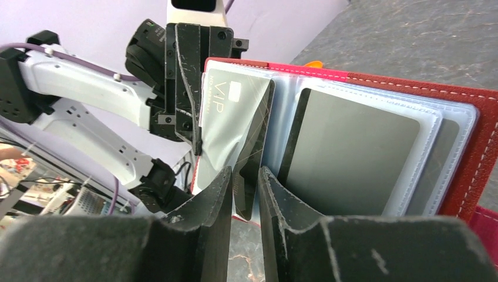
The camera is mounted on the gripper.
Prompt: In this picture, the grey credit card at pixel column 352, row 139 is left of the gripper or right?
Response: Easy: right.

